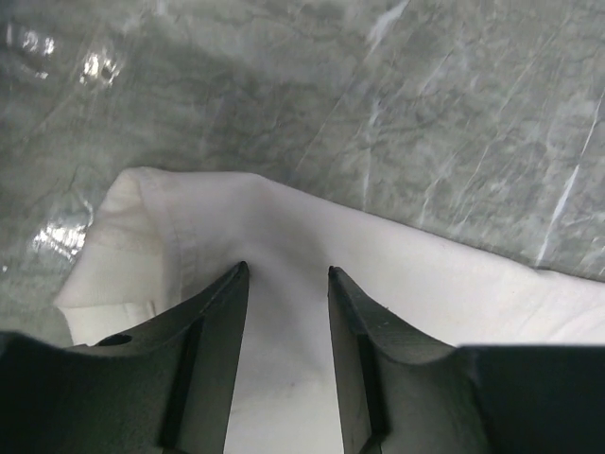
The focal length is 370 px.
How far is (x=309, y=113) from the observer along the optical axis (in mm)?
143

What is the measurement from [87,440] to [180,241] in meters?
0.100

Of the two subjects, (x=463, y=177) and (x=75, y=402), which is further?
(x=463, y=177)

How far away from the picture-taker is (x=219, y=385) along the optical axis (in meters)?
0.102

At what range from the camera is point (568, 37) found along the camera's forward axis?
17.1 cm

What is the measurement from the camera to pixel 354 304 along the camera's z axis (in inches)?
3.99

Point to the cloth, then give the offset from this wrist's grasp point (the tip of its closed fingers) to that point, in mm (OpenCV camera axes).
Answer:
[425, 284], offset (70, 11, 41)

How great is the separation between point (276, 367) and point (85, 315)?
8.5 centimetres

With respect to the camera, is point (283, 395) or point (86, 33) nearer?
point (86, 33)

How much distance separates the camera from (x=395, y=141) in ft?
0.521

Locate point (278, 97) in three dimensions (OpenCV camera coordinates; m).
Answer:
(-0.008, -0.049, 0.137)

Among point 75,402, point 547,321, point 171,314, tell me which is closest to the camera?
point 75,402

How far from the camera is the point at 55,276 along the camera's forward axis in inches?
5.18

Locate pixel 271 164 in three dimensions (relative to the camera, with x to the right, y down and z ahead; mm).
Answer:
(-11, -25, 144)

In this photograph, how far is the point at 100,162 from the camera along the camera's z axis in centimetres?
12.5

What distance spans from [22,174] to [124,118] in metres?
0.037

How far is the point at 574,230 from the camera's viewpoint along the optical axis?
0.708ft

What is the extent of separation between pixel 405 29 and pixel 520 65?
64 millimetres
